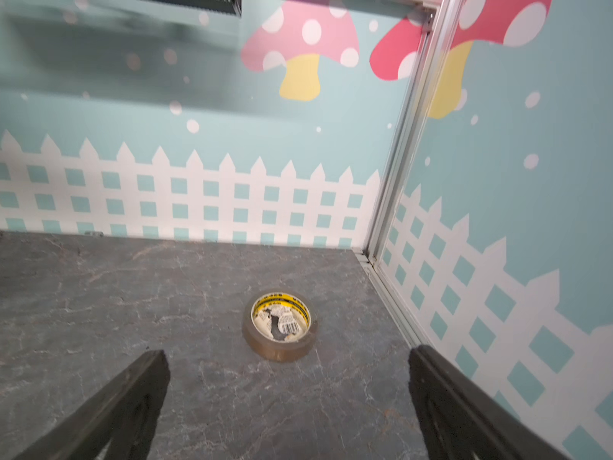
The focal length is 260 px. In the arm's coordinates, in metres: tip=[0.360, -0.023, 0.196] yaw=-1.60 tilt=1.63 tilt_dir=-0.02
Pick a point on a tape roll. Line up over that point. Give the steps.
Tape roll: at (289, 349)
Where the gripper would land: below the image
Error right in the image ≈ 0.020 m
Error up in the image ≈ 0.161 m
Image right, in the arm's axes = (cos(yaw), sin(yaw)) = (cos(-1.60), sin(-1.60)) = (-0.029, -1.000)
Image up, in the arm's axes = (-sin(yaw), cos(yaw)) = (1.000, -0.029)
Move = error right · image right + error up · image up = 0.020 · (-0.029, -1.000) + 0.161 · (1.000, -0.029) = (0.160, -0.025) m
New position = tip + move = (0.360, -0.023) + (0.160, -0.025) = (0.520, -0.048) m
Length of the move = √(0.160² + (-0.025)²) = 0.162 m
Lined up before moving (within 0.02 m)? 0.162 ≥ 0.02, so no
